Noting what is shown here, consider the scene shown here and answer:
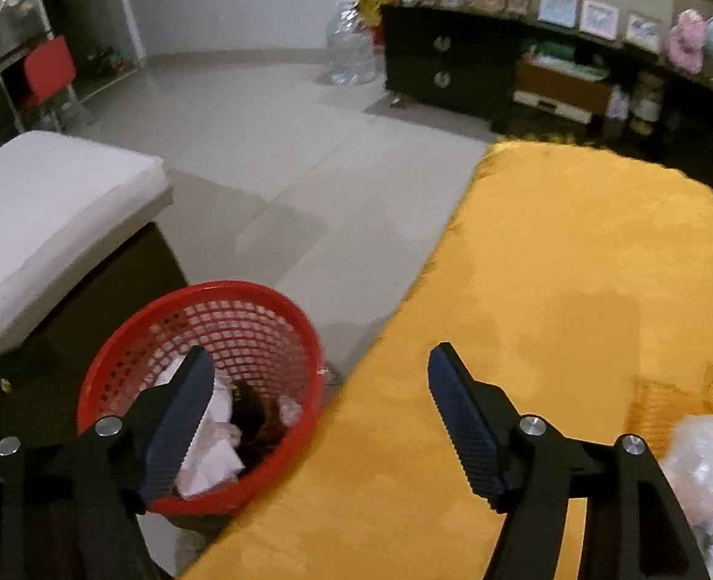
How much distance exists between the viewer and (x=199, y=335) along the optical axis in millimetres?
349

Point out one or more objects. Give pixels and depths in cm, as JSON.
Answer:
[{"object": "basket", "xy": [226, 308], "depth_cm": 33.6}]

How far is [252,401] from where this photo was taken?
37.1cm

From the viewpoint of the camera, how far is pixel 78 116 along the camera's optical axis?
6.076ft

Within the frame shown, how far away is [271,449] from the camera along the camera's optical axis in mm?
349

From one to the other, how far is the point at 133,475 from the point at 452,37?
1.393 metres

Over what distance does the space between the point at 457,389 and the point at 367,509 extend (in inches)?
6.20

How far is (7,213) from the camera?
0.416m

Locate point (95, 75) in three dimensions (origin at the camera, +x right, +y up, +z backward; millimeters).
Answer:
(-2772, 2267, -2848)

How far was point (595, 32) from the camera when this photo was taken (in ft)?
2.661

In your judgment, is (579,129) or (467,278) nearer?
(467,278)

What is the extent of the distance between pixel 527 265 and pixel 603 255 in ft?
0.308

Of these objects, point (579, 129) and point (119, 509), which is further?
point (579, 129)

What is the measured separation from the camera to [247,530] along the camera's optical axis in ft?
0.651

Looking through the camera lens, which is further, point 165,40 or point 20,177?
point 165,40

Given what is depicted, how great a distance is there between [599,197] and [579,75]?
93.5 cm

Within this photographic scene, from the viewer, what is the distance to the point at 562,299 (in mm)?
298

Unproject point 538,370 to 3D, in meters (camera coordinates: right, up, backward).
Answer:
(0.139, -0.062, -0.260)
